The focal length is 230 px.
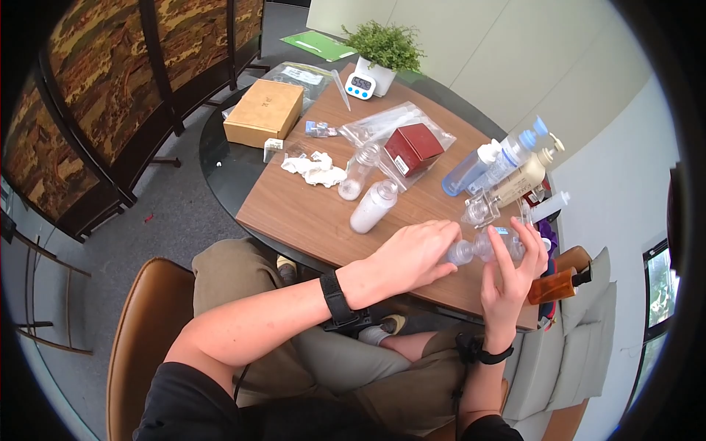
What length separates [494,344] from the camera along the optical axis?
0.814ft

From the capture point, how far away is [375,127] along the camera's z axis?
0.448m

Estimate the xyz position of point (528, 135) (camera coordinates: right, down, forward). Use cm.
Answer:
(35.4, -15.9, 29.3)

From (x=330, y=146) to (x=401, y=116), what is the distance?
196mm

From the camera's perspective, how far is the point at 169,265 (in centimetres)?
30.7

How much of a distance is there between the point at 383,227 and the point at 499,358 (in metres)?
0.315

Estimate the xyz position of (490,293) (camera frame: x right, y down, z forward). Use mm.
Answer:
(211, 105, 254)

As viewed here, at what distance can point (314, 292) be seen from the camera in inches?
10.27

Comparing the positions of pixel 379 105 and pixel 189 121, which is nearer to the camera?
pixel 379 105

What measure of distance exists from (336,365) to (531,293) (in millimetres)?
548

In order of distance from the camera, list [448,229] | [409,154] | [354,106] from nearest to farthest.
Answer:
[448,229], [409,154], [354,106]

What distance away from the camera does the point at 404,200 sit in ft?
1.348

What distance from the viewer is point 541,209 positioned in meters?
0.480

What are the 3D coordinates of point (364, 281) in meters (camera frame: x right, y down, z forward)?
(0.028, 0.074, 0.262)

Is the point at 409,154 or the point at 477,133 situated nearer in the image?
the point at 409,154

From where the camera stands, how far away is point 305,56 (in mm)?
1678

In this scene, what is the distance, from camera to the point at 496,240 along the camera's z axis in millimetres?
237

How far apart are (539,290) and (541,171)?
31.2 centimetres

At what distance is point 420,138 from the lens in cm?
38.8

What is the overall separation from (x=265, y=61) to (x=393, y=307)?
6.767ft

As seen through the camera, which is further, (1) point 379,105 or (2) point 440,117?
(2) point 440,117

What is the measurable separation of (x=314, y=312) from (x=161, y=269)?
281 mm

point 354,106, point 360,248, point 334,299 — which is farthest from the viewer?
point 354,106
